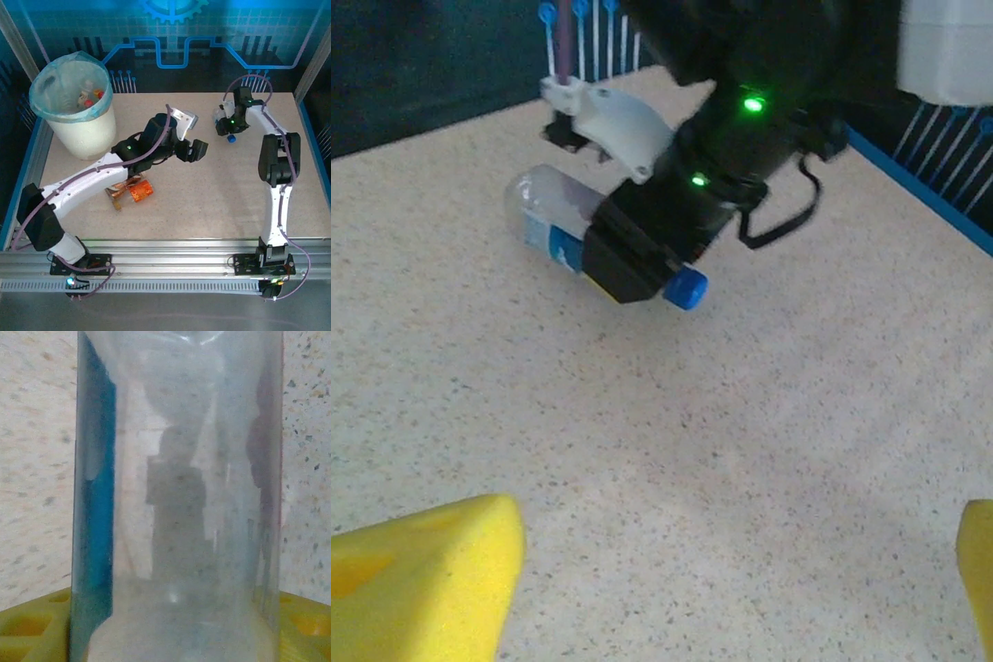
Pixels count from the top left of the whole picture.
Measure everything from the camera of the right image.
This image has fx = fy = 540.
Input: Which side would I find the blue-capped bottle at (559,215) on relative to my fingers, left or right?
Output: Left
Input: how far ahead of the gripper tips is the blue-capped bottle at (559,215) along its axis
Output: 32 centimetres
